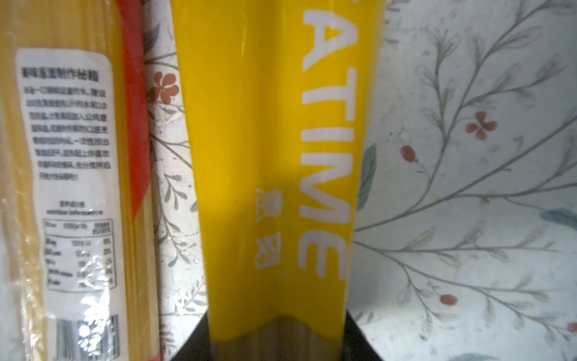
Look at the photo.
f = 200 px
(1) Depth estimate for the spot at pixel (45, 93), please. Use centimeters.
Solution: The spot at pixel (45, 93) is at a depth of 8.1 cm.
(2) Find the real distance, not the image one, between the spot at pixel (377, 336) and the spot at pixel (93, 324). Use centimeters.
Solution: The estimated distance from the spot at pixel (93, 324) to the spot at pixel (377, 336) is 13.7 cm.
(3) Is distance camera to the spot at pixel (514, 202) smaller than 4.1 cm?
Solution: no
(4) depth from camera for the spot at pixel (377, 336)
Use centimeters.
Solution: The camera sees the spot at pixel (377, 336) at a depth of 10.5 cm.
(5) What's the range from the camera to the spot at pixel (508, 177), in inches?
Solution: The spot at pixel (508, 177) sits 3.6 in from the camera.
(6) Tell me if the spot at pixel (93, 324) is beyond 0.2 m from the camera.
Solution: no
